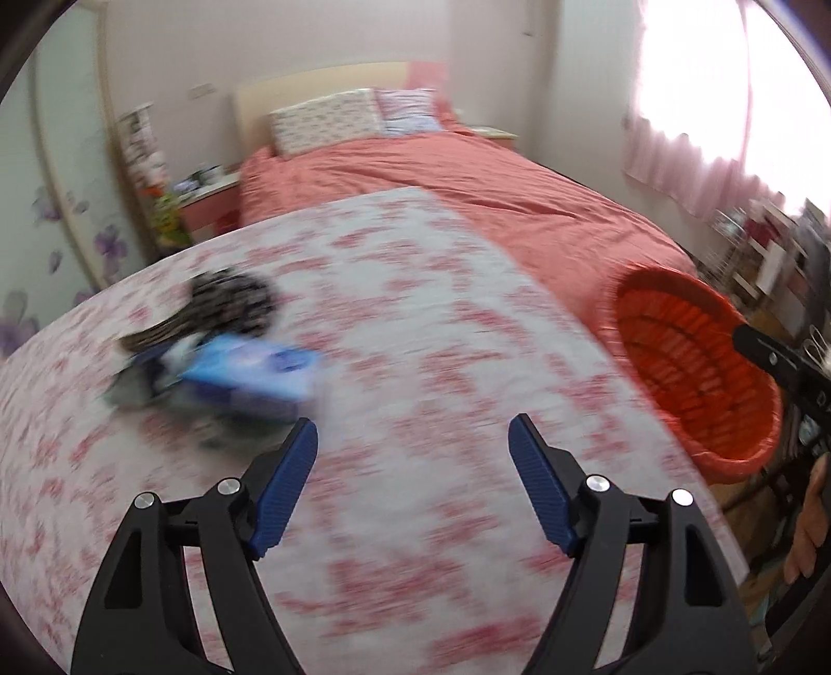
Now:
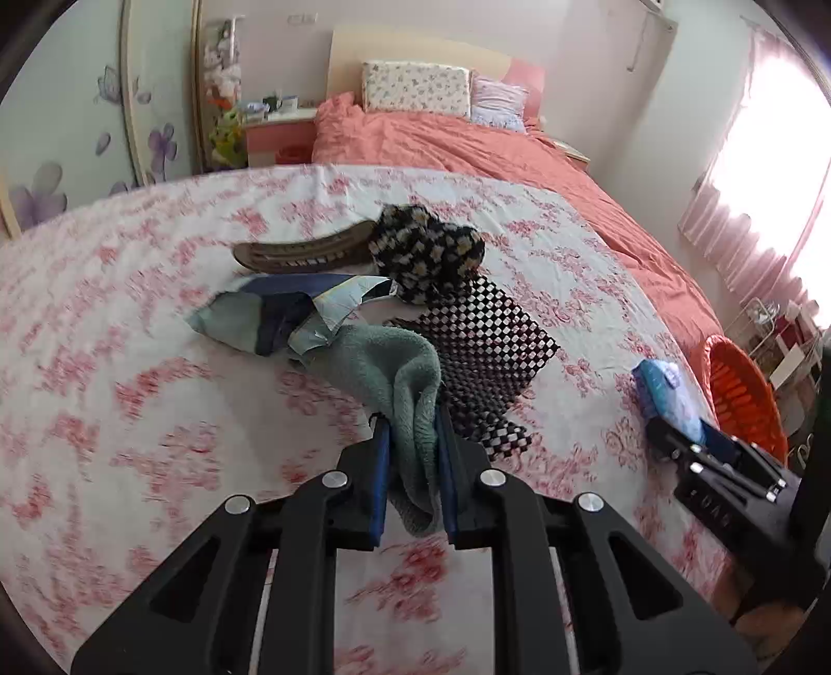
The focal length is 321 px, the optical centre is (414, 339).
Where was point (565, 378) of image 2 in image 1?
[346, 378]
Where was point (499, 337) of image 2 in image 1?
hidden
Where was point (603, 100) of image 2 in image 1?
[512, 73]
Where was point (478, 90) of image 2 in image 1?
[384, 104]
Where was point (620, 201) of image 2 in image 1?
[559, 165]
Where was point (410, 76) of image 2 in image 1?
[315, 113]
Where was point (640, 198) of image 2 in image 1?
[577, 155]
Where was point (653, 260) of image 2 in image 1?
[591, 210]
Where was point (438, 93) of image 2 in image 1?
[347, 120]
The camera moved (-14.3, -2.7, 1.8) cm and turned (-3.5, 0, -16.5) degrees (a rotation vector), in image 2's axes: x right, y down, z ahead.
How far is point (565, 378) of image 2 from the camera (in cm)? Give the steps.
Match in image 1: (346, 378)
Lens distortion: too large to triangulate
Estimated depth: about 19.0 cm
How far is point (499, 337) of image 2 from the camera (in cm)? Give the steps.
Match in image 1: hidden, so can't triangulate
Estimated depth: about 19.2 cm
